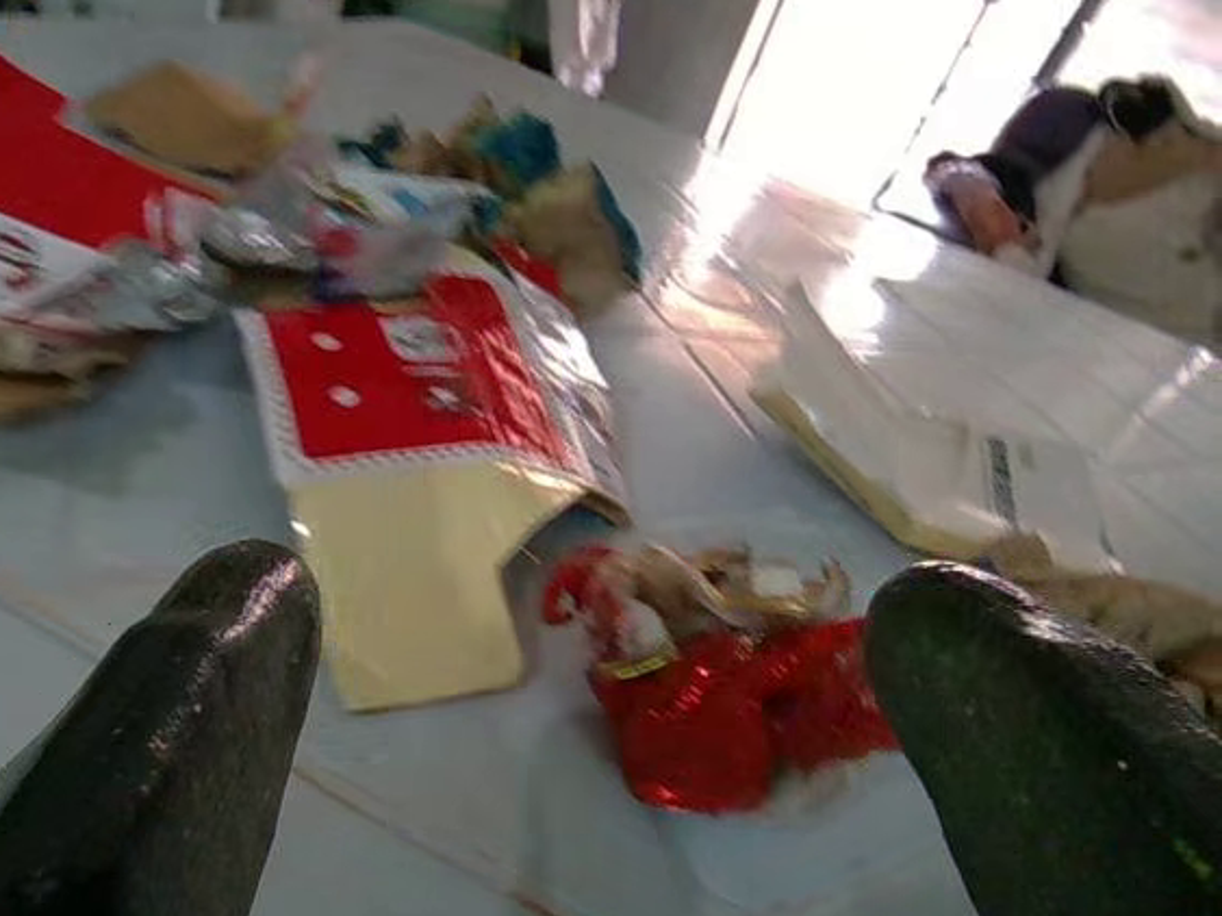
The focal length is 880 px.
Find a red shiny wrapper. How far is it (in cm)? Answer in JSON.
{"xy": [708, 726], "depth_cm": 16.4}
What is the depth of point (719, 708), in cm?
16.5
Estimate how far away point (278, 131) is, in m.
0.378
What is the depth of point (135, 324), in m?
0.229
